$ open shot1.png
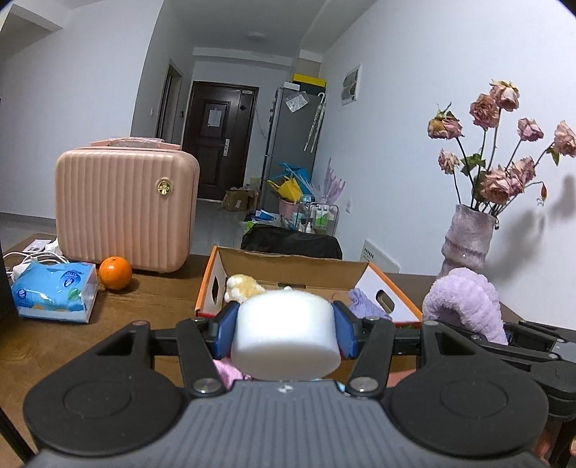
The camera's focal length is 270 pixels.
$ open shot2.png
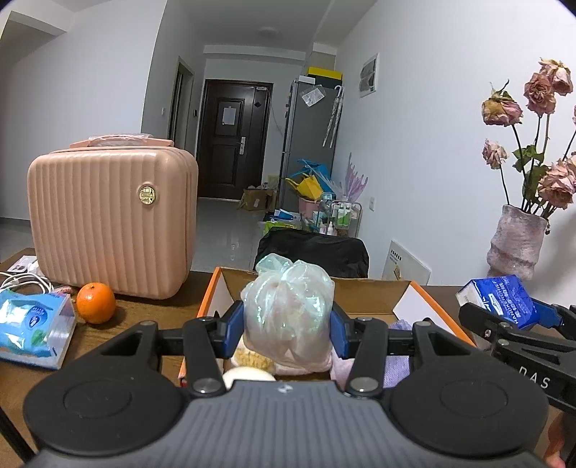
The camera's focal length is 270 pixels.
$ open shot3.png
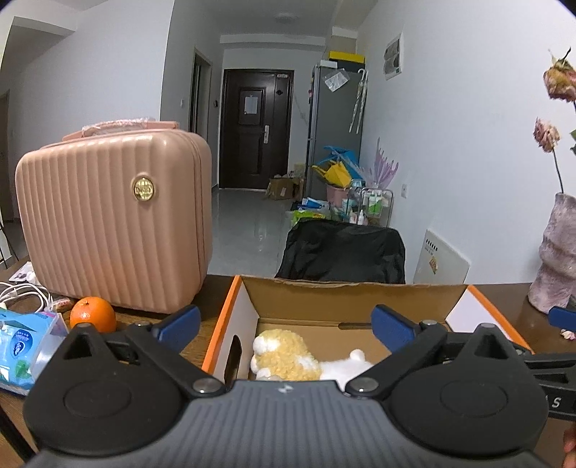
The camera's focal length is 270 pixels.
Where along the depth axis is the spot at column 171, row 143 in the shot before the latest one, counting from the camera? 39.1 centimetres
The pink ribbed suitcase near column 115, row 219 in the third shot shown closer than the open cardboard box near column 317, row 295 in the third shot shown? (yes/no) Yes
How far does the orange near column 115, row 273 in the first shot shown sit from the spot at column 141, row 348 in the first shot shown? 39.3 centimetres
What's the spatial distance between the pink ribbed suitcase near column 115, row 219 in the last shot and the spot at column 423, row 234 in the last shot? 147.0 centimetres
